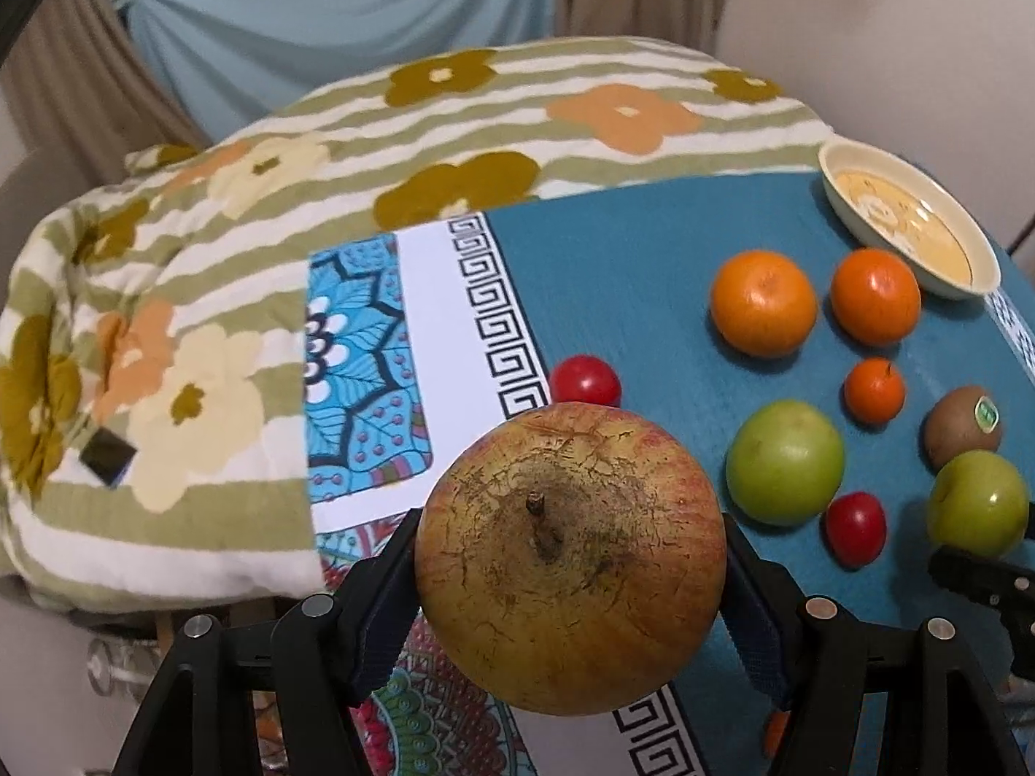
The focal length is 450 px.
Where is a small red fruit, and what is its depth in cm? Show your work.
Location: (586, 381)
Edge pixels: (550, 377), (620, 382)
Size in pixels = √((620 - 550)² + (382 - 377)²) = 70 px
Real size ≈ 3.1 cm
Distance from the camera = focal length · real size / size in pixels = 450 · 3.1 / 70 = 19.9 cm
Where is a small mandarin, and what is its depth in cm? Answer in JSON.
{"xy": [875, 390], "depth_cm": 19.4}
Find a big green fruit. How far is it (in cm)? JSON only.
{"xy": [784, 462], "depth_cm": 15.8}
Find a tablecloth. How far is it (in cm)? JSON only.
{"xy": [633, 276], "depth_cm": 26.2}
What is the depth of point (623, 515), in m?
0.085
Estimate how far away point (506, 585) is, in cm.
8.1
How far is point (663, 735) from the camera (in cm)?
14.3
